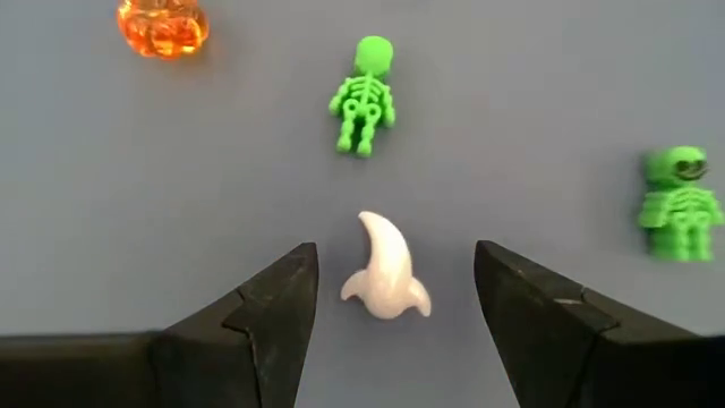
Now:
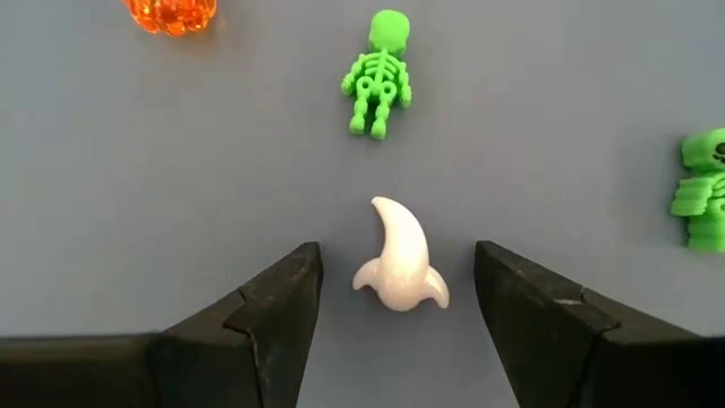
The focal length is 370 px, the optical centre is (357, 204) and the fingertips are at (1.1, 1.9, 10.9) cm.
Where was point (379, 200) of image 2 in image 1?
[366, 214]
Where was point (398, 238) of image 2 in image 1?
[383, 251]
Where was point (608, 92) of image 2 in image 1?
[579, 114]
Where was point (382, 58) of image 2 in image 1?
[367, 82]
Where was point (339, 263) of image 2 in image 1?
[329, 273]
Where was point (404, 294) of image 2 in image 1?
[390, 303]
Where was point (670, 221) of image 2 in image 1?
[635, 232]
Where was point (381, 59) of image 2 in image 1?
[366, 83]
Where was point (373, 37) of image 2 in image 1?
[358, 62]
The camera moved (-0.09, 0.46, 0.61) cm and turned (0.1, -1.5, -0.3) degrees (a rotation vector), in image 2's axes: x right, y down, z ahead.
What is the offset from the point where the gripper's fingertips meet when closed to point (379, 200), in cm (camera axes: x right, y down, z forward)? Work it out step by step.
Match in image 1: (366, 214)
Lens distortion: small
Corrected for the turn = (366, 214) rotated by (-0.1, 1.5, 0.3) degrees = (376, 215)
Disparity in y = 215 - 200 = 15 px
Pixels from centre = 215 - 204 = 11 px
Depth = (focal length * move down - pixels from centre * move ahead) / disparity = (370 * 0.46 - 11 * 0.61) / 15 = (170.2 - 6.71) / 15 = 163.49 / 15 = 10.9 cm
Right of the camera = (x - centre x) * depth / focal length = (379 - 357) * 10.9 / 370 = 0.6 cm
Down from the camera = (y - centre y) * depth / focal length = (200 - 204) * 10.9 / 370 = -0.1 cm
From the fingertips = (right, down, depth) - fingertips = (0.6, -0.1, 10.9) - (1.1, 1.9, 10.9) = (-0.5, -2.0, 0.0) cm
Between the fingers? no
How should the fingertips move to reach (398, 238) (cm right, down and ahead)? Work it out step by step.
Match in image 1: (383, 251)
Lens distortion: small
Corrected for the turn = (383, 251) rotated by (-0.1, 1.5, 0.3) degrees = (393, 252)
Disparity in y = 252 - 238 = 14 px
Pixels from centre = 252 - 204 = 48 px
Depth = (focal length * move down - pixels from centre * move ahead) / disparity = (370 * 0.46 - 48 * 0.61) / 14 = (170.2 - 29.28) / 14 = 140.92 / 14 = 10.1 cm
Right of the camera = (x - centre x) * depth / focal length = (398 - 357) * 10.1 / 370 = 1.1 cm
Down from the camera = (y - centre y) * depth / focal length = (238 - 204) * 10.1 / 370 = 0.9 cm
From the fingertips = (right, down, depth) - fingertips = (1.1, 0.9, 10.1) - (1.1, 1.9, 10.9) = (0.0, -1.0, -0.8) cm
Between the fingers? maybe
